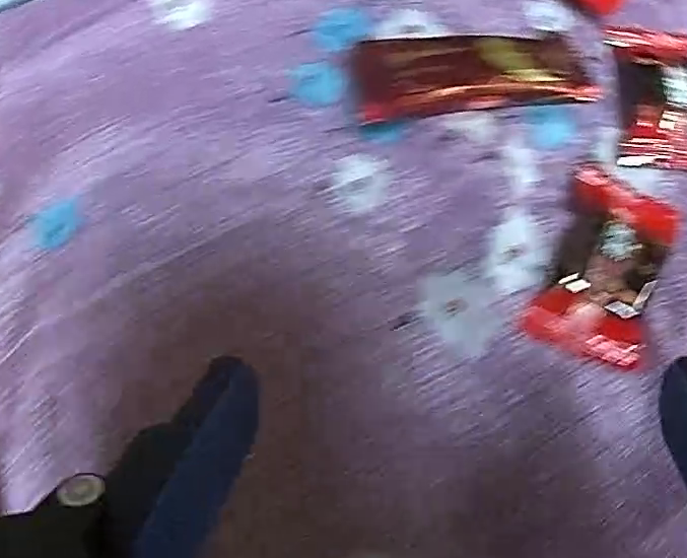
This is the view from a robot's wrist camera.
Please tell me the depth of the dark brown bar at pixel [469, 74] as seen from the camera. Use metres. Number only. 0.191
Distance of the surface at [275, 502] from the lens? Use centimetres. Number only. 16.9
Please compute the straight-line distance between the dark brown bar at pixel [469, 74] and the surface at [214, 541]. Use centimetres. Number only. 16.4
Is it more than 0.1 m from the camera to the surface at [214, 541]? yes
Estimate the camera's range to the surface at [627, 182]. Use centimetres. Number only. 19.1
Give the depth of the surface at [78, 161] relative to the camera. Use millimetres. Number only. 207
